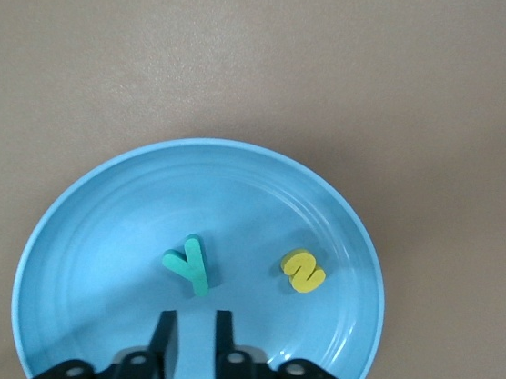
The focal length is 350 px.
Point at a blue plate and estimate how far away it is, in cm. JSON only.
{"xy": [94, 285], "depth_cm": 19.6}
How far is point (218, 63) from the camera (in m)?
0.186
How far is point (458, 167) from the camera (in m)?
0.206
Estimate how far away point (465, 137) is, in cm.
20.2
